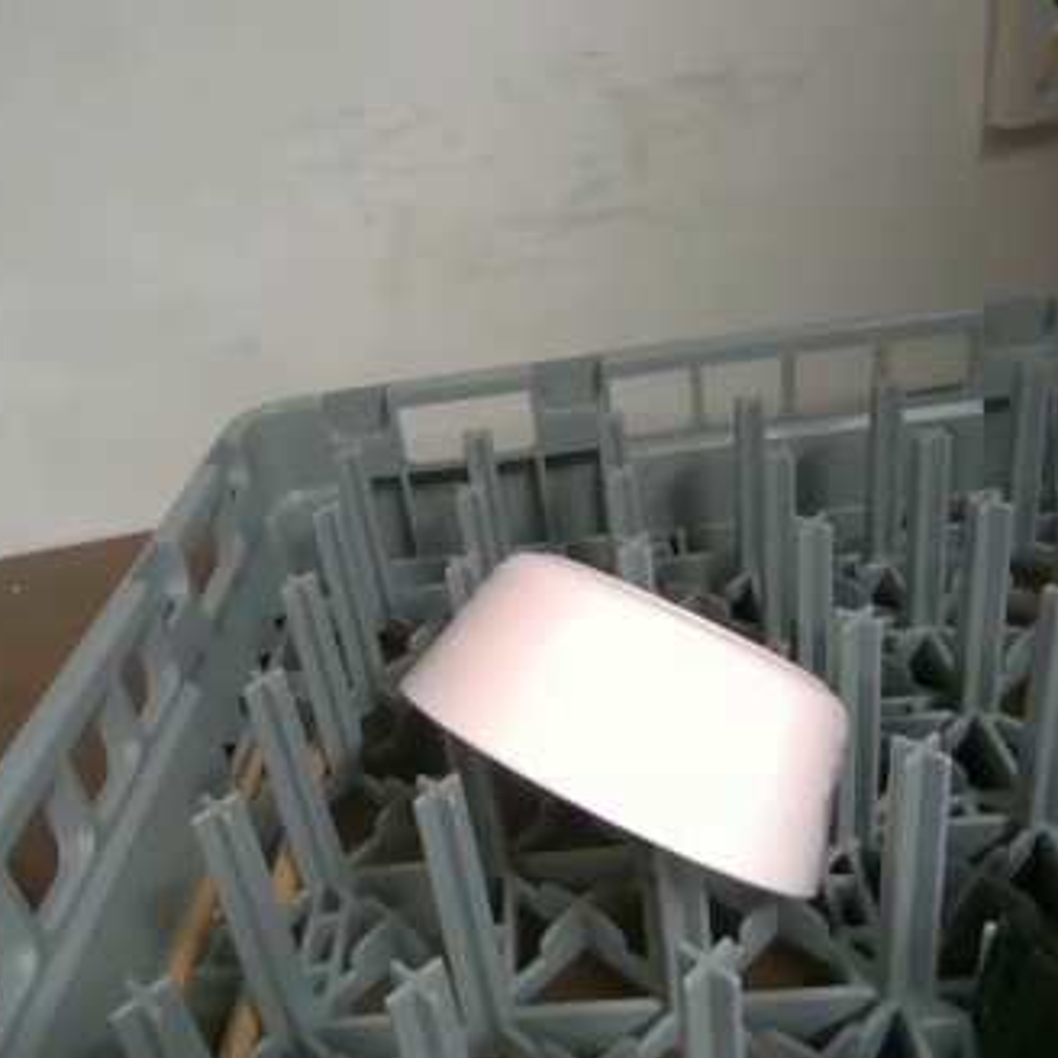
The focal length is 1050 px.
How long is the bowl at 643,711 at its longest point?
A. 10.3 cm
B. 4.7 cm
A
Give me the depth of the bowl at 643,711.
A. 11.1 cm
B. 23.8 cm
C. 109.5 cm
D. 51.1 cm
B
